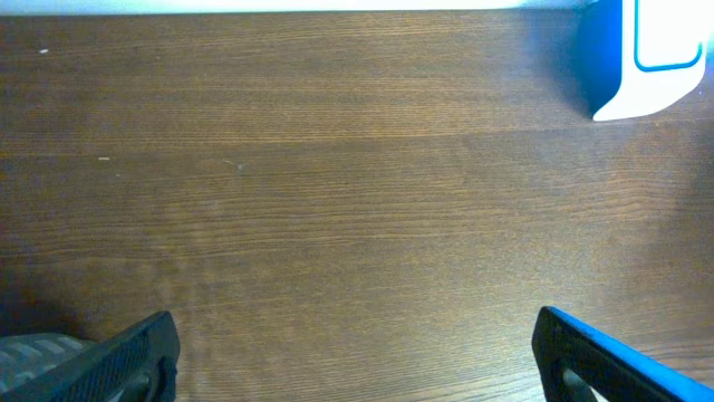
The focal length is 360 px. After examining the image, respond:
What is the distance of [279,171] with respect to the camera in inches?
14.04

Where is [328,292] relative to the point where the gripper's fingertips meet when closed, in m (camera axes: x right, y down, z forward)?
(-0.027, 0.051, 0.245)

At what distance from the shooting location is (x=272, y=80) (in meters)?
0.374

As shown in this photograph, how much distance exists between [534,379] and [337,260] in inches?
8.67

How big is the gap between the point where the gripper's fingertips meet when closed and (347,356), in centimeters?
25.9

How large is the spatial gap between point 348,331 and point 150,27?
0.366 metres

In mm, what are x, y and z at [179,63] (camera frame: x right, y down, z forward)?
(-183, -142, 367)

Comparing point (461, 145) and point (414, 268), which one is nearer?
point (414, 268)

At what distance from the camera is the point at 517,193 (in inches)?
14.85

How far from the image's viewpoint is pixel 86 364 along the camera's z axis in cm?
6.6

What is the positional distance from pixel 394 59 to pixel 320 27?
0.285 ft

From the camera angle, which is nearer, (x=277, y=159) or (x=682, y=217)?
(x=277, y=159)

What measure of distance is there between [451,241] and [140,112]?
0.333m

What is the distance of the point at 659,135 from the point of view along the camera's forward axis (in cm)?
40.7

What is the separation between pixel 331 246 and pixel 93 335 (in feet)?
0.729

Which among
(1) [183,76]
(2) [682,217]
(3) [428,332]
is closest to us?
(3) [428,332]

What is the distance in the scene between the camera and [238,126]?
36.1 centimetres

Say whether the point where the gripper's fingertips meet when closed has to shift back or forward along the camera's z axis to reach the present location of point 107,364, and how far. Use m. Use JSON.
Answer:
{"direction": "back", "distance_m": 0.026}

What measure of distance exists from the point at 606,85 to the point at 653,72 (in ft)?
0.123

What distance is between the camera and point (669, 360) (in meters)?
0.360

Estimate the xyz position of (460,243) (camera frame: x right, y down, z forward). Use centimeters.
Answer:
(10.1, 4.2, 36.1)

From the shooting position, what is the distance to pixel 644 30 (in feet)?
1.110

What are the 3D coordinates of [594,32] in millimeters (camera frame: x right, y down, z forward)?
(250, -179, 380)

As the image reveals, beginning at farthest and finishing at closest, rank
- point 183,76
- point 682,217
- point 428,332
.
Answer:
point 682,217 → point 183,76 → point 428,332

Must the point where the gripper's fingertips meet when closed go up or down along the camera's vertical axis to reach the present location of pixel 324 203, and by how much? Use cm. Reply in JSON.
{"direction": "up", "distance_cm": 3.2}

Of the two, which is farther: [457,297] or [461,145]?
[461,145]

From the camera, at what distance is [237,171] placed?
0.353 metres
